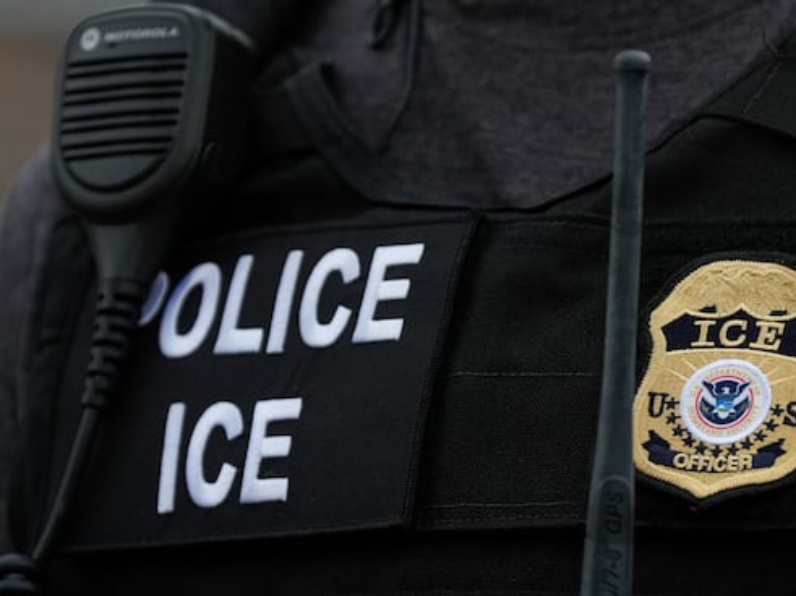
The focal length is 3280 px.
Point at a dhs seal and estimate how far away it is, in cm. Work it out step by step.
Location: (725, 402)
Opposite edges: (686, 425), (766, 378)
Apparent size = √((766 − 686)² + (425 − 378)²) = 93 px
Real size ≈ 3.2 cm
Distance = focal length × real size ÷ apparent size = 3280 × 3.2 ÷ 93 = 112.9 cm
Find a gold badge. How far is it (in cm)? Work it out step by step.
Location: (733, 378)
Opposite edges: (694, 498), (769, 261)
Apparent size = √((769 − 694)² + (498 − 261)²) = 249 px
Real size ≈ 8.6 cm
Distance = focal length × real size ÷ apparent size = 3280 × 8.6 ÷ 249 = 113.3 cm
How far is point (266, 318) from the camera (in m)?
1.25
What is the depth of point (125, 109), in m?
1.30
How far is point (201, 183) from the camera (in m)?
1.29
